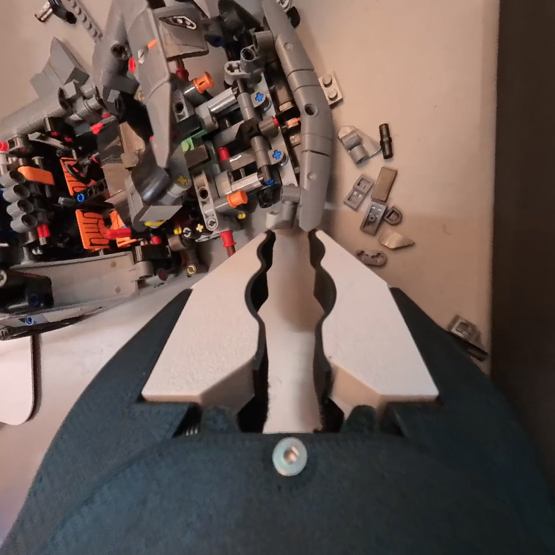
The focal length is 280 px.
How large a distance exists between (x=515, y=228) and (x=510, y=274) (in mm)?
19

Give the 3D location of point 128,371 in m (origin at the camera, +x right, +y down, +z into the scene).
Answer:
(-0.036, 0.022, 0.071)

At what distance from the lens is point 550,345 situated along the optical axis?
0.102m

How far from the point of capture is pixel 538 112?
0.099m

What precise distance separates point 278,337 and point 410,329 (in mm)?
97

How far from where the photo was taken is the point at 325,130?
12.8 centimetres

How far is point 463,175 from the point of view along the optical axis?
12.3 centimetres

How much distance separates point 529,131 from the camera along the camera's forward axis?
0.101m

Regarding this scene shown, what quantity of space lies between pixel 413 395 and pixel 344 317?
2.7cm

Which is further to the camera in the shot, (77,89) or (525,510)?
(77,89)

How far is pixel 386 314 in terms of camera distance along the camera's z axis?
0.272ft

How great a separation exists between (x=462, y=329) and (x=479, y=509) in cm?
10.2

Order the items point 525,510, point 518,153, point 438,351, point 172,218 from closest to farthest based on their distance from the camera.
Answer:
point 525,510 → point 438,351 → point 518,153 → point 172,218

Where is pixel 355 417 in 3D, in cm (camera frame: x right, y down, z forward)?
(1.6, 2.9, 5.9)

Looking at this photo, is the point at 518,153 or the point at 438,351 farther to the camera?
the point at 518,153

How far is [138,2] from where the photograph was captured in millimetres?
105

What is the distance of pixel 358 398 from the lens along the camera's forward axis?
0.217ft

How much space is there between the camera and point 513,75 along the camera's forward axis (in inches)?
4.11

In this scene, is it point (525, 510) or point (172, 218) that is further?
point (172, 218)

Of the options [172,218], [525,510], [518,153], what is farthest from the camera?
[172,218]

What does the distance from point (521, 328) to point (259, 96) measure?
0.154m

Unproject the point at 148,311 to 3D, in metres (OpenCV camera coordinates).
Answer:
(-0.088, 0.023, 0.202)

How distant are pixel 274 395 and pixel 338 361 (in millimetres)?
112
